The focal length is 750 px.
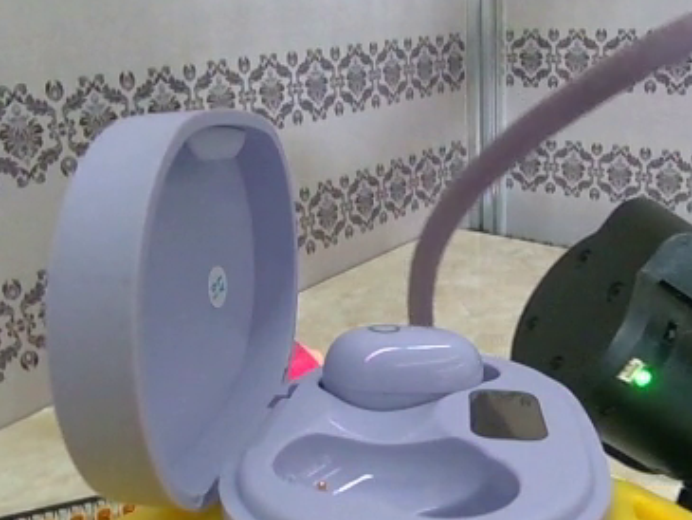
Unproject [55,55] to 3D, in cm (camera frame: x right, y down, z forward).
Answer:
(-20.6, -14.6, 54.8)

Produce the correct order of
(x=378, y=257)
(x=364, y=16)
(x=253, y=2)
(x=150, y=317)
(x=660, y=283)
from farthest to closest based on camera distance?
(x=378, y=257) → (x=364, y=16) → (x=253, y=2) → (x=660, y=283) → (x=150, y=317)

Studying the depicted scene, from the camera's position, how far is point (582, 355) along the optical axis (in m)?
0.204

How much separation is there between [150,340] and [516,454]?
39 mm

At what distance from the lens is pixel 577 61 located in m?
0.858

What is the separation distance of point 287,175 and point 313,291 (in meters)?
0.665

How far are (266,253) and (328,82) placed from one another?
2.201 feet

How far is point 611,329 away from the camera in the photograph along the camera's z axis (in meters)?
0.199

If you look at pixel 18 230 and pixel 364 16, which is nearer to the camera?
pixel 18 230

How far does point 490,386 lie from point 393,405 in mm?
13

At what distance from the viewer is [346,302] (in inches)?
28.93

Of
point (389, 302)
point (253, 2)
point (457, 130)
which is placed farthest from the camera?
point (457, 130)

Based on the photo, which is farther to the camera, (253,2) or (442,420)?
(253,2)

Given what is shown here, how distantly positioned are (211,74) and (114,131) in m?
0.605

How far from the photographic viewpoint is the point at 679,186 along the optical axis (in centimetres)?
82.0

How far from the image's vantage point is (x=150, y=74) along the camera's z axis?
0.607 metres

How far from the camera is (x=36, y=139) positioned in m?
0.548

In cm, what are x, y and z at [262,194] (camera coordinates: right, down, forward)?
(-1.1, -0.9, 10.4)

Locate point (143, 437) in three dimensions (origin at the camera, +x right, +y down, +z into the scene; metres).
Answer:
(-0.016, 0.014, 0.062)

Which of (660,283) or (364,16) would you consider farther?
(364,16)

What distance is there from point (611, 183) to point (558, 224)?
0.304 ft

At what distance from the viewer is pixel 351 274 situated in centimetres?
80.7

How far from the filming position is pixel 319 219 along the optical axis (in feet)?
2.557
